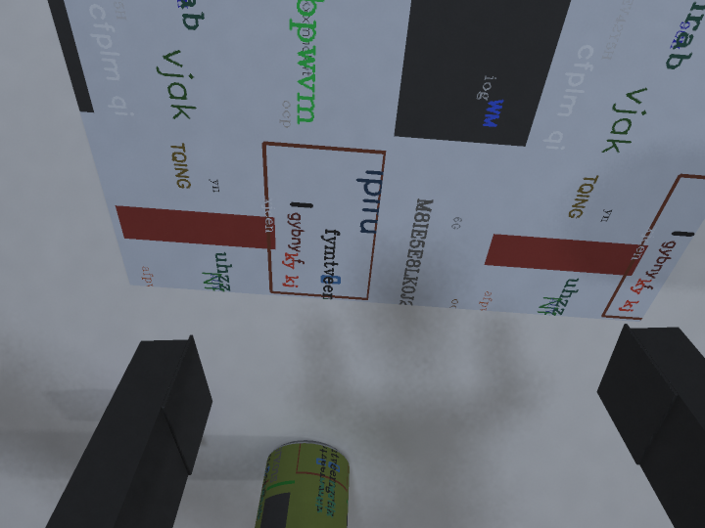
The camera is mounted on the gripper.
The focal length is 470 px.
Question: distance camera pixel (x=16, y=97)
Round it.
Answer: Looks like 8 inches.

Question: Distance from pixel (x=592, y=134) to pixel (x=152, y=150)? Round it.
Answer: Roughly 8 inches.

Question: How far does the camera sit from pixel (x=568, y=480)? Round it.
Answer: About 15 inches from the camera.

Question: What is the distance between pixel (x=59, y=71) and pixel (x=16, y=97), measured point to point? Round it.
Answer: Looks like 1 inch.

